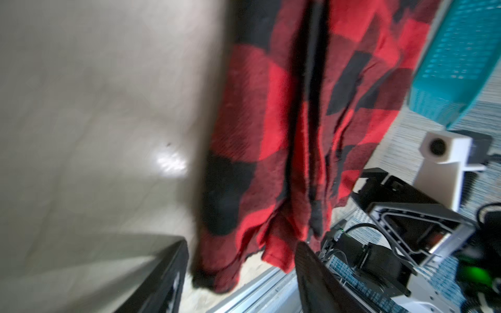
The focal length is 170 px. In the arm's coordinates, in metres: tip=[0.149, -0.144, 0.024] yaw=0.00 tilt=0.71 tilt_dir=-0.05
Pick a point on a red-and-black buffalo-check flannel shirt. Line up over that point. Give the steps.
Red-and-black buffalo-check flannel shirt: at (324, 60)
Where the gripper would land: (235, 247)
Offset right in the picture ≈ 0.048 m
Offset up in the picture ≈ 0.086 m
Picture right, in the arm's axes = (cos(yaw), sin(yaw)) = (cos(0.00), sin(0.00)) = (1.000, 0.000)
Picture up, in the arm's axes = (-sin(yaw), cos(yaw)) = (0.000, 1.000)
Move = offset right * picture right + offset up * picture up = 0.048 * (1.000, 0.000) + 0.086 * (0.000, 1.000) = (0.048, 0.086) m
Target = tip + move = (0.149, -0.144) + (0.048, 0.086) = (0.197, -0.058) m
Length of the move = sqrt(0.048^2 + 0.086^2) = 0.098 m
Lined up already (within 0.02 m)? 0.098 >= 0.02, so no
